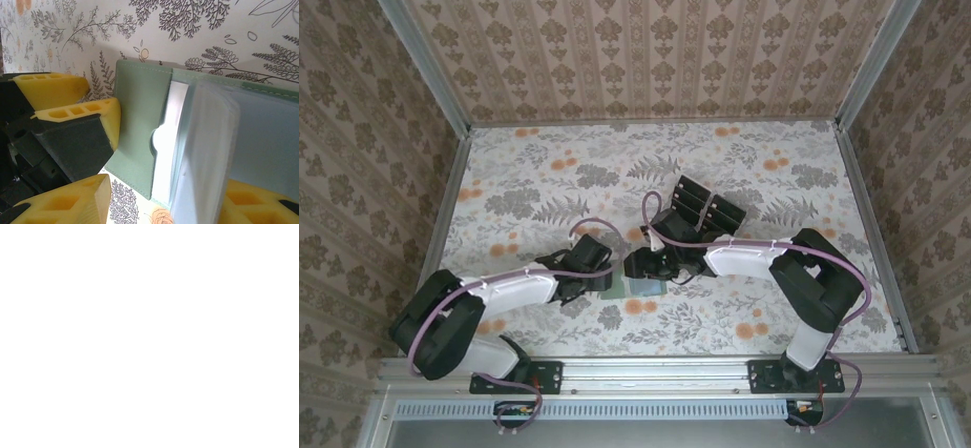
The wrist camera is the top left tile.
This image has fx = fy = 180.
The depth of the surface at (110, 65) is 16.5 cm.
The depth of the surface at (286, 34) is 8.1 cm.
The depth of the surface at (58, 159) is 10.5 cm.
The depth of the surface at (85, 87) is 19.2 cm.
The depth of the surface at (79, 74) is 20.2 cm.
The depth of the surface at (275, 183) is 8.7 cm.
